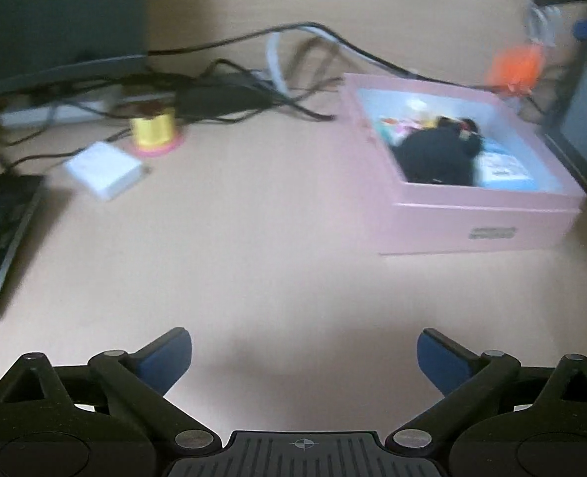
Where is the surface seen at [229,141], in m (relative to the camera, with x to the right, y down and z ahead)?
(-0.068, -0.102, 0.378)

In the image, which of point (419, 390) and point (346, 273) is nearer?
point (419, 390)

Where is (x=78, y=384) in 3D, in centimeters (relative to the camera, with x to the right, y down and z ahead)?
(-5.8, 3.9, 8.2)

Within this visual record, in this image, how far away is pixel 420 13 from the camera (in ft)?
1.28

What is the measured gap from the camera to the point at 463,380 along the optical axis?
0.320 ft

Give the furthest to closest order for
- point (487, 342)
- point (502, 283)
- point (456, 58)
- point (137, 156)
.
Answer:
point (456, 58) > point (137, 156) > point (502, 283) > point (487, 342)

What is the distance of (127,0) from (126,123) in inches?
6.62

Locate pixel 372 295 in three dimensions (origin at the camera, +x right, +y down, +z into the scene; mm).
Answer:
(56, 40, 256)

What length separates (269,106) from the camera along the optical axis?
1.404ft

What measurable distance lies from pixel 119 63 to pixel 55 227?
0.528ft

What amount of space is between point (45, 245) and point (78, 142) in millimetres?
163

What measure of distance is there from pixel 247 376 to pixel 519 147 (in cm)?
36.0

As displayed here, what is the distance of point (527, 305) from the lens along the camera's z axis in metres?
0.26

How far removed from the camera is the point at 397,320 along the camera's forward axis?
0.24 meters

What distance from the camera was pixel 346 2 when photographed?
1.262 ft

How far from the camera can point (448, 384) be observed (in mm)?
107

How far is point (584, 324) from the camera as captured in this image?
0.790 feet

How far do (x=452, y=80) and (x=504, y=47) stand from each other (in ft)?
0.33

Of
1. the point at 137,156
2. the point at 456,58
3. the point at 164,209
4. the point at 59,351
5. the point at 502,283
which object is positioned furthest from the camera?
the point at 456,58

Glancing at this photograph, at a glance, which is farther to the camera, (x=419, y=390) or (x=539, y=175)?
(x=539, y=175)

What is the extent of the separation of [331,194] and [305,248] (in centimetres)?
6.9

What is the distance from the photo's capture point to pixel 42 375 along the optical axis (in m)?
0.07

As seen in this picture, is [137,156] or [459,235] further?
[137,156]
